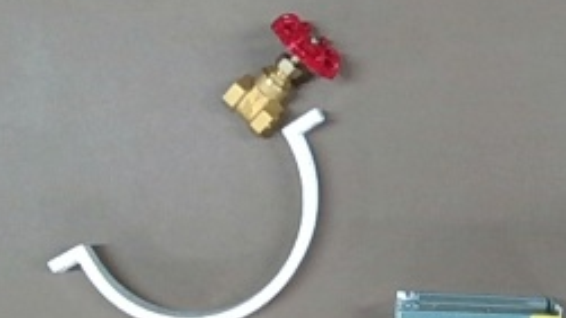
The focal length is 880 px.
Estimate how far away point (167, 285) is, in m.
0.57
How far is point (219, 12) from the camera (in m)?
0.57
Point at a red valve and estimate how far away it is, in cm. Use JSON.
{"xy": [296, 34], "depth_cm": 53.5}
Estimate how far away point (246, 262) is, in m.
0.57
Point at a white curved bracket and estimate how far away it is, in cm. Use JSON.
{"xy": [86, 260], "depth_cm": 55.4}
